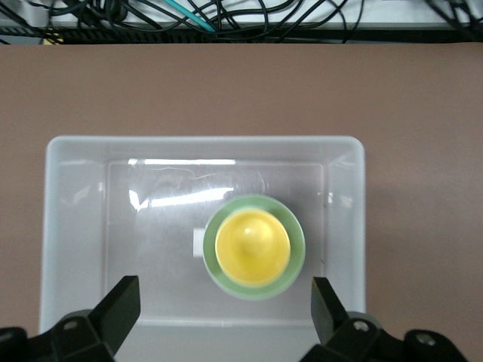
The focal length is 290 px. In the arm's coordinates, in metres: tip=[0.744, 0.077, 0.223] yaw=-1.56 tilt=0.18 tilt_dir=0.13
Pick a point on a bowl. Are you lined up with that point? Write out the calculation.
Bowl: pixel (296, 253)
Where the gripper would land: (237, 256)
Offset right in the picture: about 0.066 m
Offset up in the picture: about -0.003 m
Picture right, in the arm's axes = (cos(yaw), sin(yaw)) = (cos(-1.56), sin(-1.56)) = (0.011, -1.000)
Picture up, in the arm's axes = (-sin(yaw), cos(yaw)) = (1.000, 0.011)
Move = offset right * picture right + offset up * picture up = 0.066 * (0.011, -1.000) + (-0.003) * (1.000, 0.011) = (-0.002, -0.066) m
New position = tip + move = (0.744, 0.077) + (-0.002, -0.066) = (0.742, 0.011) m
Distance to move = sqrt((-0.002)^2 + (-0.066)^2) = 0.066 m
Lined up (within 0.02 m)? 0.066 >= 0.02, so no
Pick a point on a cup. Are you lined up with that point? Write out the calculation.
Cup: pixel (252, 246)
Where the gripper would land: (237, 256)
Offset right in the picture: about 0.016 m
Offset up in the picture: about 0.009 m
Picture right, in the arm's axes = (cos(yaw), sin(yaw)) = (cos(-1.56), sin(-1.56)) = (0.011, -1.000)
Picture up, in the arm's axes = (-sin(yaw), cos(yaw)) = (1.000, 0.011)
Move = offset right * picture right + offset up * picture up = 0.016 * (0.011, -1.000) + 0.009 * (1.000, 0.011) = (0.009, -0.016) m
New position = tip + move = (0.744, 0.077) + (0.009, -0.016) = (0.753, 0.061) m
Distance to move = sqrt(0.009^2 + (-0.016)^2) = 0.018 m
Lined up (within 0.02 m)? 0.018 < 0.02, so yes
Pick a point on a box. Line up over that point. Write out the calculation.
Box: pixel (76, 144)
Where the gripper would land: (237, 256)
Offset right in the picture: about -0.169 m
Offset up in the picture: about 0.121 m
Picture right, in the arm's axes = (cos(yaw), sin(yaw)) = (cos(-1.56), sin(-1.56)) = (0.011, -1.000)
Picture up, in the arm's axes = (-sin(yaw), cos(yaw)) = (1.000, 0.011)
Move = offset right * picture right + offset up * picture up = -0.169 * (0.011, -1.000) + 0.121 * (1.000, 0.011) = (0.119, 0.170) m
New position = tip + move = (0.744, 0.077) + (0.119, 0.170) = (0.863, 0.247) m
Distance to move = sqrt(0.119^2 + 0.170^2) = 0.208 m
Lined up before moving (within 0.02 m)? 0.208 >= 0.02, so no
